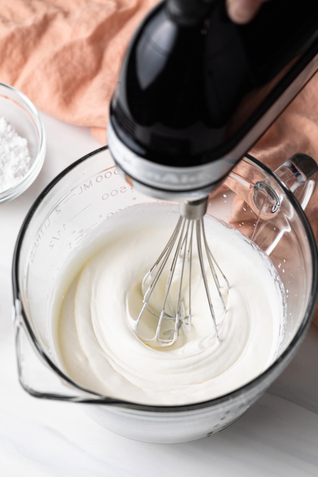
**Can you estimate how wide the whipped cream at column 120, row 302 actually is? Use a full sentence.**
Width-wise, the whipped cream at column 120, row 302 comes in at 16.7 cm.

**depth from camera for the whipped cream at column 120, row 302
Use a full sentence.**
The image puts the whipped cream at column 120, row 302 at a depth of 54.9 cm.

**In the real world, how wide is the whisk wire at column 159, row 265? Use a full sentence.**
The estimated width of the whisk wire at column 159, row 265 is 5.7 cm.

**distance camera the whisk wire at column 159, row 265
Use a full sentence.**
The camera is separated from the whisk wire at column 159, row 265 by 56.5 cm.

